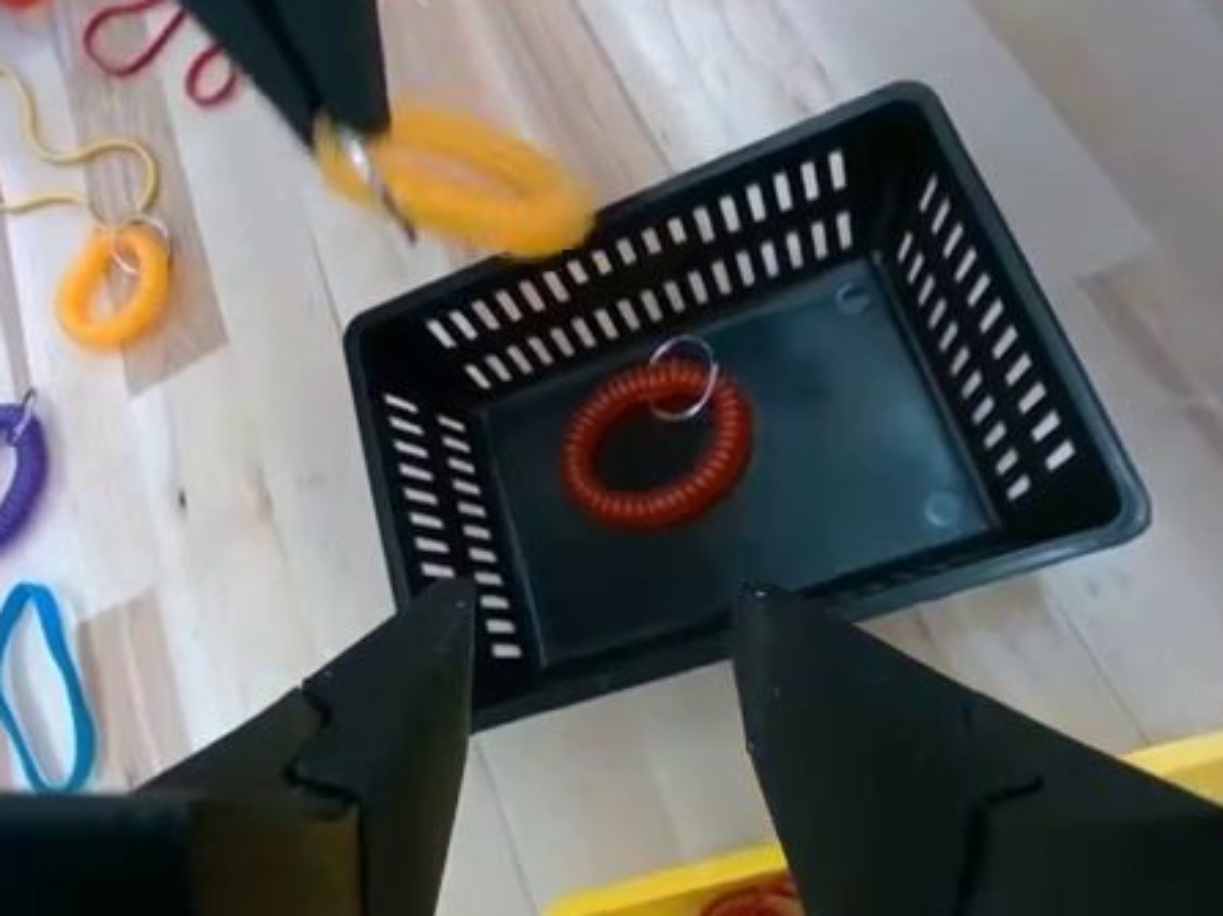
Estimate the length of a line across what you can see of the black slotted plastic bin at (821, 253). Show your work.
True span ≈ 15.5 cm
Opposite edges: (392, 577), (1042, 298)
Span in pixels = √((1042 − 392)² + (577 − 298)²) = 707 px
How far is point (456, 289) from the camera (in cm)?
23.2
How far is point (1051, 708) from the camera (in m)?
0.209
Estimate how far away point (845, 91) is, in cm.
26.7
